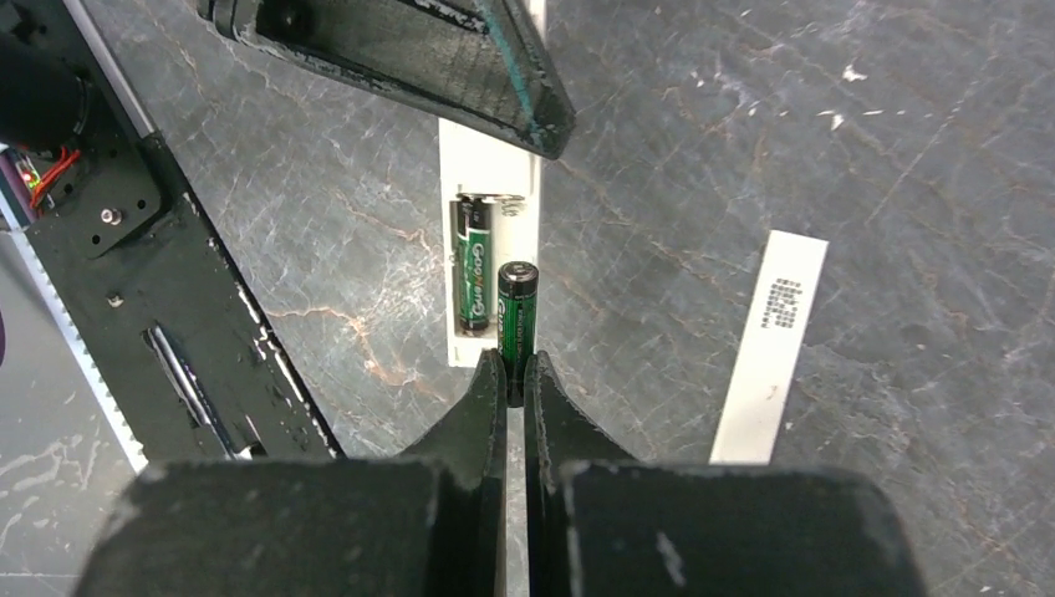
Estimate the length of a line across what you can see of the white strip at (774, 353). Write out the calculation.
True span ≈ 2.9 cm
Edge pixels: (740, 344), (796, 359)
Span in pixels = √((796 - 740)² + (359 - 344)²) = 58 px
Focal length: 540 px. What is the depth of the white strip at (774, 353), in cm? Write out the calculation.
Distance from the camera = focal length · true span / span in pixels = 540 · 2.9 / 58 = 27.0 cm
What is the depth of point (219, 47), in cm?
34.0
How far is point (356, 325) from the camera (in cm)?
32.2
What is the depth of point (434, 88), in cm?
13.8
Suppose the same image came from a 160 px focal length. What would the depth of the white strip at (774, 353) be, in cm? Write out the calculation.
Distance from the camera = focal length · true span / span in pixels = 160 · 2.9 / 58 = 8.0 cm
